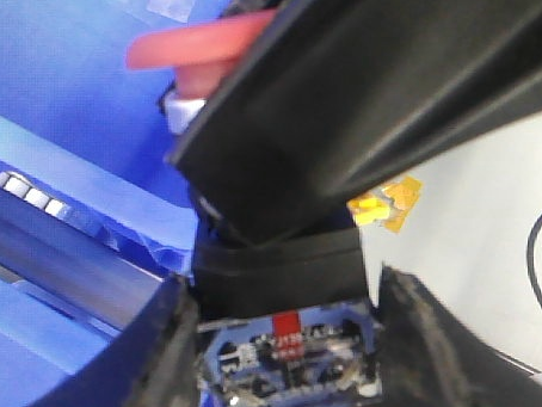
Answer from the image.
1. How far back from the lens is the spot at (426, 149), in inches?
About 3.4 inches from the camera.
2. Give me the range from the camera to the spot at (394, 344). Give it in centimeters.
It's about 11.1 centimeters away.
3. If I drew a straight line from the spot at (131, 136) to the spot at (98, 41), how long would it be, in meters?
Somewhere around 0.076 meters.
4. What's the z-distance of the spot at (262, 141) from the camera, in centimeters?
The spot at (262, 141) sits about 8.6 centimeters away.
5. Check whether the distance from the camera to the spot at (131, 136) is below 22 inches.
yes
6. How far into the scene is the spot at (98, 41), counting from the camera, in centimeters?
That's 41.8 centimeters.
